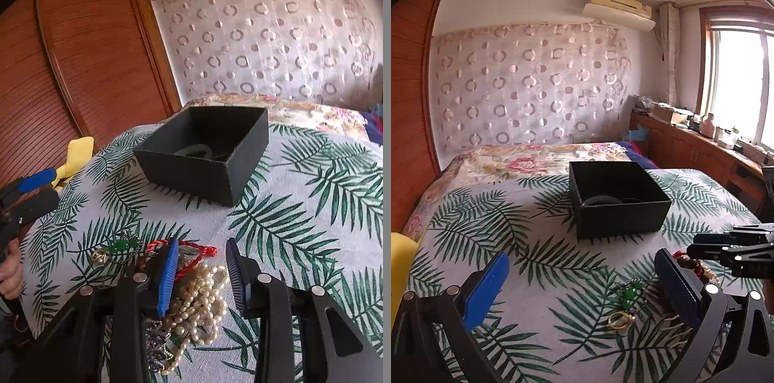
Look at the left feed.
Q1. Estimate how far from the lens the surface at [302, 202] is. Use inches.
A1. 6.1 in.

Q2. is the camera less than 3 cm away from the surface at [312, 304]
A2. No.

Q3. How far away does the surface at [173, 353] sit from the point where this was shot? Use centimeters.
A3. 9.4 cm.

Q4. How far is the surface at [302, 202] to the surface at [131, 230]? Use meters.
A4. 0.185 m.

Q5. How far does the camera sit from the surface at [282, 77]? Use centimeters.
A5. 143.7 cm.

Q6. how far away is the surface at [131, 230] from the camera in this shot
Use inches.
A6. 7.7 in.

